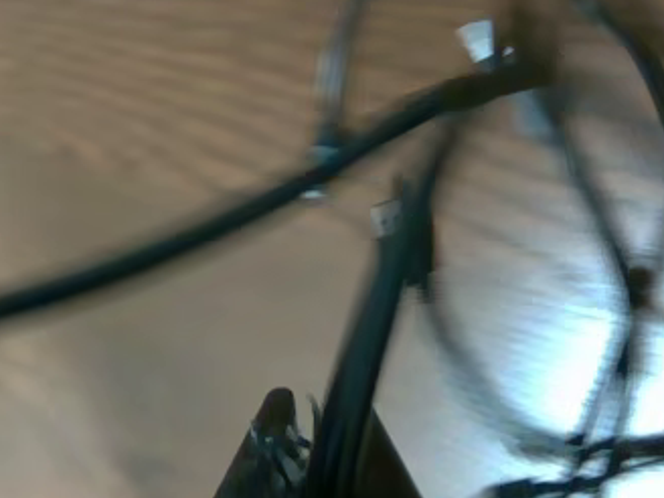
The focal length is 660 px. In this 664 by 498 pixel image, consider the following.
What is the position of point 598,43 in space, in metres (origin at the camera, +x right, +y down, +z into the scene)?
(0.079, -0.061, 0.196)

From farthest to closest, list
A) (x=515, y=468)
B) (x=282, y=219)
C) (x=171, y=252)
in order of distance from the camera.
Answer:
(x=171, y=252) > (x=282, y=219) > (x=515, y=468)

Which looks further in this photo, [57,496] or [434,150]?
[57,496]

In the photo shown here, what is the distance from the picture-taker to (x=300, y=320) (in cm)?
30.8

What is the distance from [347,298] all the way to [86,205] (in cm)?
19.3

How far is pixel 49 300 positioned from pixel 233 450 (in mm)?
184

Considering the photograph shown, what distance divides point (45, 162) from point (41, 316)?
0.125 meters

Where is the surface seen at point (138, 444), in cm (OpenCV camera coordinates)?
(-12.8, 12.9, 43.6)

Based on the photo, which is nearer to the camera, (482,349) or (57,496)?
(482,349)

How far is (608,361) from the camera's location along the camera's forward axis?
0.736 ft

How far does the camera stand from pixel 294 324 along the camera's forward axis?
311 millimetres

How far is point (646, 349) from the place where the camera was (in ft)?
0.708

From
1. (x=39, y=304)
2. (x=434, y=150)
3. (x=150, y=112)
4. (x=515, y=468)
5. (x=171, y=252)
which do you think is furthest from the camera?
(x=39, y=304)

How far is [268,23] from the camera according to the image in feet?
0.878

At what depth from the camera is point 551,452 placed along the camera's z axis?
249 mm

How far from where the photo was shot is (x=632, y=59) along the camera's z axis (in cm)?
19.2

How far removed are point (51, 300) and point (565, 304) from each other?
358 millimetres

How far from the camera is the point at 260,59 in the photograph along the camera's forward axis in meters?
0.275

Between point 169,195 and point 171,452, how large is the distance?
0.565 ft

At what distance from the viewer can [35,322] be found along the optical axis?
0.479 m

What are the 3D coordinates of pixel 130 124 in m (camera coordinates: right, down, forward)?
(-0.107, -0.066, 0.342)

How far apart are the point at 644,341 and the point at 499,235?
5.7cm

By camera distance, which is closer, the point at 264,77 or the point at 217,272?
the point at 264,77
